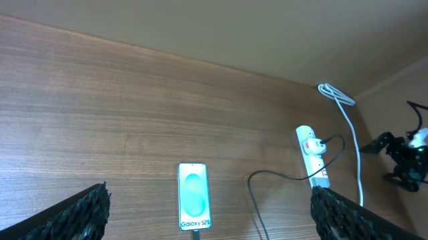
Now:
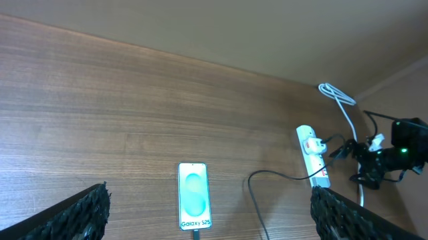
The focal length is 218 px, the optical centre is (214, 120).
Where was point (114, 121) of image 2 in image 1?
[114, 122]
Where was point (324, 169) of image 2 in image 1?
[324, 169]
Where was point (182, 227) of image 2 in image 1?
[182, 227]
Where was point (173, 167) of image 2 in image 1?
[173, 167]
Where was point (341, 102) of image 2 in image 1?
[340, 102]
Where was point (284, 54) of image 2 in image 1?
[283, 54]
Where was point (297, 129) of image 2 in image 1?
[297, 129]
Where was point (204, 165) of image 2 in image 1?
[204, 165]
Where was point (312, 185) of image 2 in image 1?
[312, 185]
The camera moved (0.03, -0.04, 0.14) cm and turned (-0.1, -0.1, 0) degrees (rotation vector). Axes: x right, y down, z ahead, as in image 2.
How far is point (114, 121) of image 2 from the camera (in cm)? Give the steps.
Same point in image 1: (114, 122)
Lens distortion: small
Without the rotation = (114, 122) rotated by (0.1, 0.1, 0) degrees = (114, 122)
Parallax in y = 122 − 121 = 1 px, too small to triangulate
Depth by eye ≈ 50.4 cm
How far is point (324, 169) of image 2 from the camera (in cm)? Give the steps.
Same point in image 1: (324, 169)
Lens distortion: small
Without the rotation = (324, 169) rotated by (0.1, 0.1, 0) degrees = (324, 169)
Parallax in x = 324 − 324 = 0 px, too small to triangulate
Depth by eye ≈ 66.9 cm
